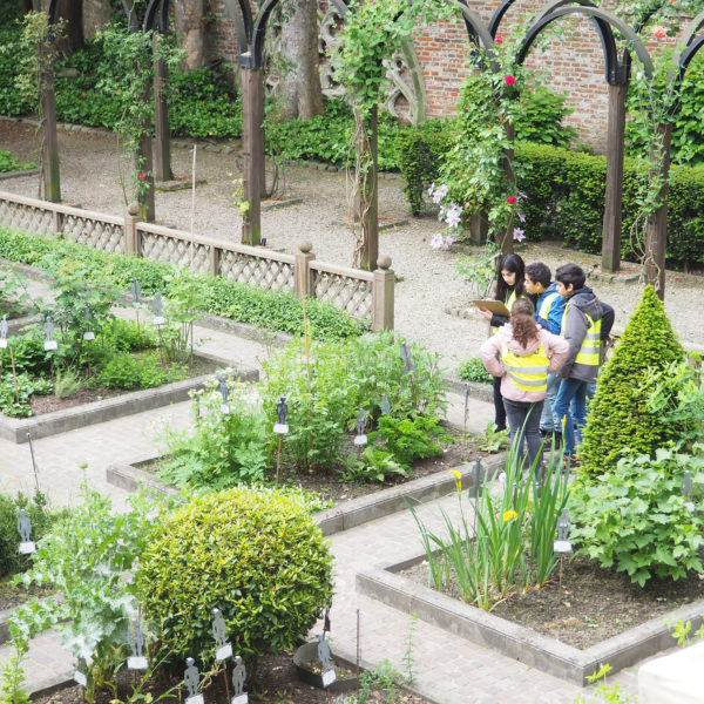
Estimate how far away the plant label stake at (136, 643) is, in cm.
1012.0
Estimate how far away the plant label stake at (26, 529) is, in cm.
1273.2
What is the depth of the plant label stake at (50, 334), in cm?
1872.7
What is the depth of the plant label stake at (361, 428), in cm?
1587.5
